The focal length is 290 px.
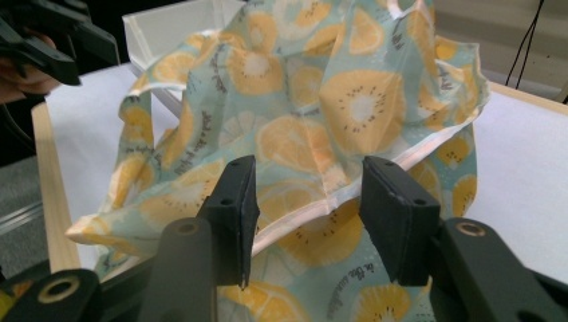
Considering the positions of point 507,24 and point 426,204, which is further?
point 507,24

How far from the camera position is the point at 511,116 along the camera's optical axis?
0.351 meters

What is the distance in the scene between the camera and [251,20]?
0.226 m

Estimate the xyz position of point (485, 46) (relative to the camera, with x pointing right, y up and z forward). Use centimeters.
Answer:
(89.5, 50.6, 128.0)

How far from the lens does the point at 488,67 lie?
131.3cm

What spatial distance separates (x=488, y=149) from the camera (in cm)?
31.0

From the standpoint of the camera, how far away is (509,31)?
3.911 feet

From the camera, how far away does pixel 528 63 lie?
1200 mm

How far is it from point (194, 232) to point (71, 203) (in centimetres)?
31.5

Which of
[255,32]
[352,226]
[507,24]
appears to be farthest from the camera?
[507,24]

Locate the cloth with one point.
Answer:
(322, 101)

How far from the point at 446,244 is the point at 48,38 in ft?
1.153

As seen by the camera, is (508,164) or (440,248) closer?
(440,248)

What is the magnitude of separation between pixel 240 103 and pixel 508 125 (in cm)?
32.5

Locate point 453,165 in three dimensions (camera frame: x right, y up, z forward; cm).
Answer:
(10.9, -0.3, 18.5)

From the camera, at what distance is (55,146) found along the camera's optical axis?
38.3 cm

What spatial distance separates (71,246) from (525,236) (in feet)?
1.274

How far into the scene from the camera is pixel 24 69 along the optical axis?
0.273m
